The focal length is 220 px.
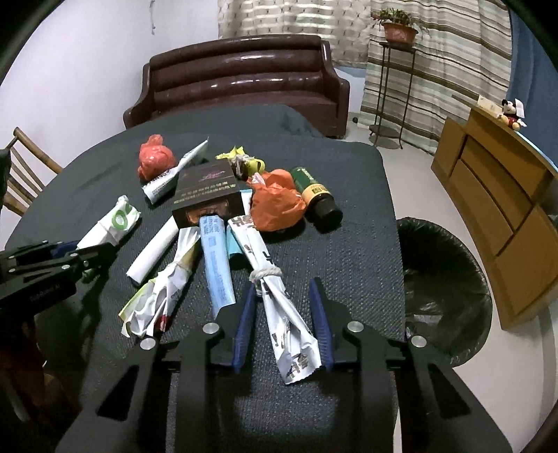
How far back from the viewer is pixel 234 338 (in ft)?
0.24

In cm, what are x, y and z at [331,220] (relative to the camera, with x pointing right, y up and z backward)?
(3.5, 1.0, -15.3)

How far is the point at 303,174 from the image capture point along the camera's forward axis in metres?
0.18

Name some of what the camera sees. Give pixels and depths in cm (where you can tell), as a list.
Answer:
- orange bag (276, 202): 13.8 cm
- black bin (443, 282): 30.7 cm
- crumpled wrapper (160, 296): 10.9 cm
- sofa (241, 80): 154.0 cm
- blue sachet (218, 268): 12.0 cm
- wooden cabinet (499, 195)

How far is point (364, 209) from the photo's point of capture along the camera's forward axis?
0.17 m

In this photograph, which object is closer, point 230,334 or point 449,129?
point 230,334

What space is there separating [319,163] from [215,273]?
17.0 centimetres

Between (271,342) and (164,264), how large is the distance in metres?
0.10

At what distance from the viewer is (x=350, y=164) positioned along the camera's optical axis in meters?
0.23

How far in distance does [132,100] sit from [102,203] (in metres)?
2.18

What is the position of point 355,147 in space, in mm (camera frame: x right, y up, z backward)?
(100, 120, -265)

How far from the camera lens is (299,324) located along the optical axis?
9.3cm

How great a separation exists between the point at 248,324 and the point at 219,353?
0.03 metres

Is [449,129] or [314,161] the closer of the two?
[314,161]

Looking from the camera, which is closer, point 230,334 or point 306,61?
point 230,334

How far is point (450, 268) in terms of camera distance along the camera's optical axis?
0.30m

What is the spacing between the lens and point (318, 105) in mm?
1402

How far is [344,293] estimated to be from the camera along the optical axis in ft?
0.41
